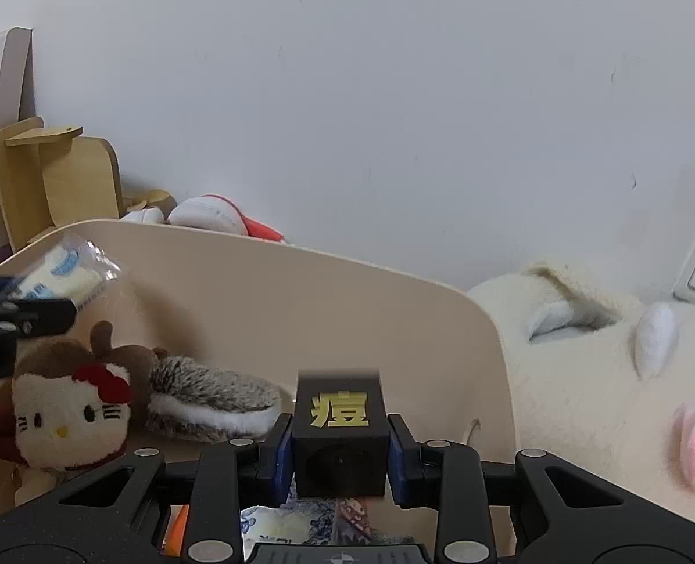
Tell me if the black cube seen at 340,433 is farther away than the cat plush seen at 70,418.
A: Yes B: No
B
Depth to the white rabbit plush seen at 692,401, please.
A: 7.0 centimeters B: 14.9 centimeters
B
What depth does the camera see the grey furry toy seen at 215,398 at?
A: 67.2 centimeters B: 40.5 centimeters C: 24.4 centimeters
C
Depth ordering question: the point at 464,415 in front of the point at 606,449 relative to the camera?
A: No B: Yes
A
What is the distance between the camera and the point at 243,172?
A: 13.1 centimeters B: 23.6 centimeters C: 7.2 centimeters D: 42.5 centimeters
D
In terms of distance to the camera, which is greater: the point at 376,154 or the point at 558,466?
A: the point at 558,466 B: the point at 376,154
B
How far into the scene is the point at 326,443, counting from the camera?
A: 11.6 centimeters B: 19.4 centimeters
A
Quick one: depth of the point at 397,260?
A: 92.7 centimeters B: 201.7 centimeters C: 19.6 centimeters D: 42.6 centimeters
D
